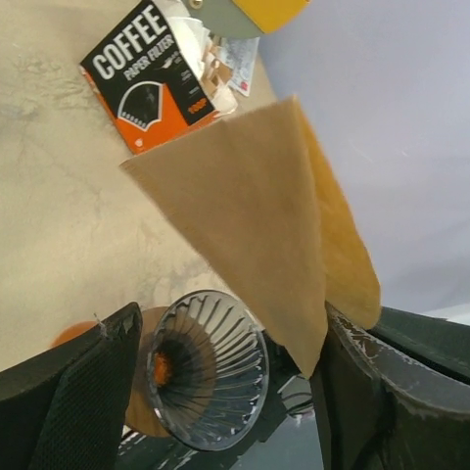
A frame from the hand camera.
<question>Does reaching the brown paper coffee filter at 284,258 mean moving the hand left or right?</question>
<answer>right</answer>
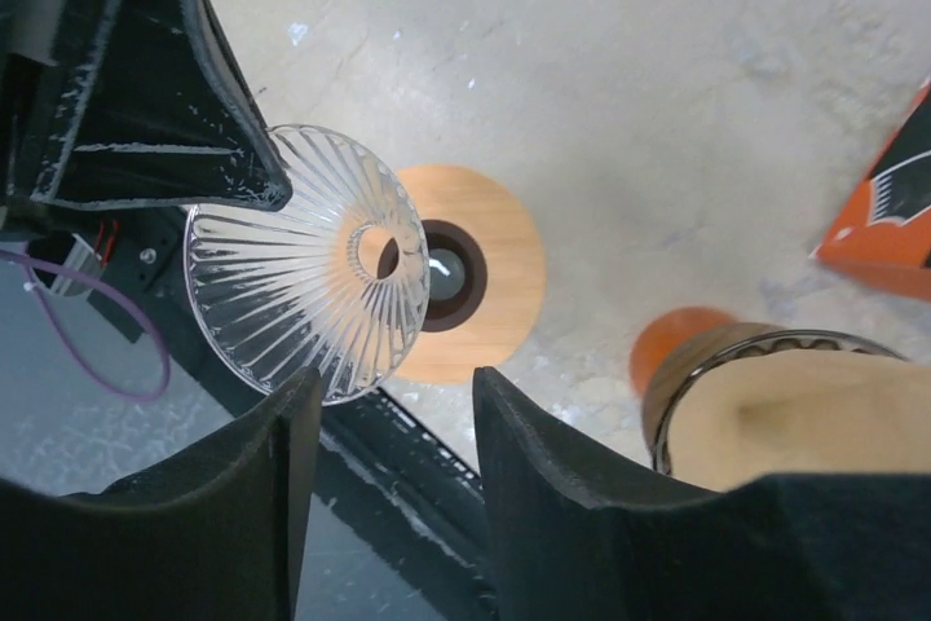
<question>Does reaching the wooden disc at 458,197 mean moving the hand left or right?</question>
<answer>right</answer>
